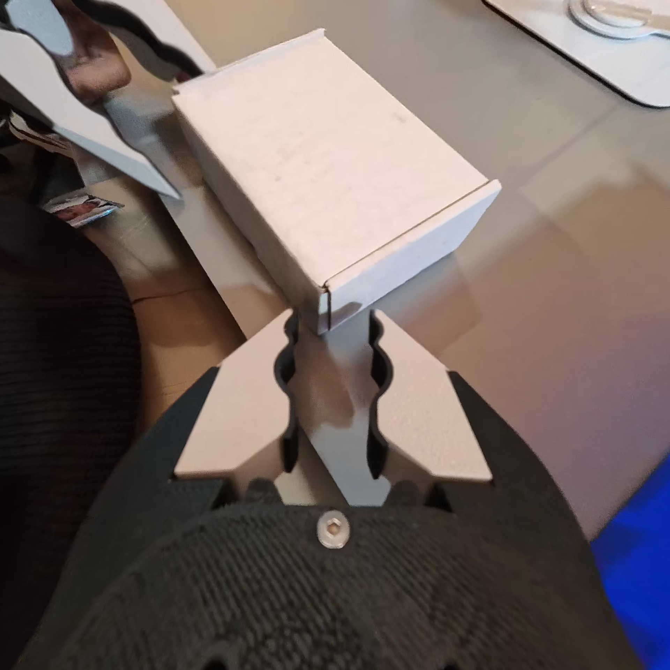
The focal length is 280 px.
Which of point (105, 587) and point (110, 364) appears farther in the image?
point (110, 364)

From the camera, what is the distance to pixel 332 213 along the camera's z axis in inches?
5.23

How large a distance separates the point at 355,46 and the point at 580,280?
285 millimetres

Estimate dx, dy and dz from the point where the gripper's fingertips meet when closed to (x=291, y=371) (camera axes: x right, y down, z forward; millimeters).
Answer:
(-17, 28, -45)

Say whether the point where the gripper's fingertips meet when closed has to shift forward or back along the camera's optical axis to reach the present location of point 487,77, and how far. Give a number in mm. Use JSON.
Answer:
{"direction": "forward", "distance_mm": 99}

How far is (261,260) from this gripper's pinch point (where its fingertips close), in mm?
66

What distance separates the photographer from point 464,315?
176mm

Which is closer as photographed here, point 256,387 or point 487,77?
point 256,387

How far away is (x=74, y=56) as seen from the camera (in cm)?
18.3

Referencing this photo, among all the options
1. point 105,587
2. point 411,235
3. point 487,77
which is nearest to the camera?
point 105,587

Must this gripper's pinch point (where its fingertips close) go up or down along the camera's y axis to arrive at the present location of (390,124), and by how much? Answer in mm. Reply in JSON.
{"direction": "up", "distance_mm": 100}

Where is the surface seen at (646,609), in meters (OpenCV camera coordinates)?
(0.107, 0.095, 0.097)

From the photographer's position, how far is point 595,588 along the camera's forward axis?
4.7 cm

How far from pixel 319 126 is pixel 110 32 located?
15.5 cm

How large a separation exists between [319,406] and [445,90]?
0.288m

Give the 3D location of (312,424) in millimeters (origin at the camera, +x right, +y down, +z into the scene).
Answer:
(-12, 48, 153)

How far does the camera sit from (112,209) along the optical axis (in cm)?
22.6

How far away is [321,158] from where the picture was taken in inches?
5.67

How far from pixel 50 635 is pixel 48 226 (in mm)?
251

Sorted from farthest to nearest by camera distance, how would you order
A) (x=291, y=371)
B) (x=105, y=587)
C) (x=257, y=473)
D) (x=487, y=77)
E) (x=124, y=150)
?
(x=487, y=77)
(x=124, y=150)
(x=291, y=371)
(x=257, y=473)
(x=105, y=587)

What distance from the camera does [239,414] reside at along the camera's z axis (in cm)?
7.6

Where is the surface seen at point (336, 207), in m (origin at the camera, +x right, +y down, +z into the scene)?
(0.001, -0.061, 0.134)

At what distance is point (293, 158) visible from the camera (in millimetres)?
144

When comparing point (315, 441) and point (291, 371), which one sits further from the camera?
point (315, 441)

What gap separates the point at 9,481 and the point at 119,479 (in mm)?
143

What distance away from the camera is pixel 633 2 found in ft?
0.909

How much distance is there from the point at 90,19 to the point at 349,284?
0.800 feet
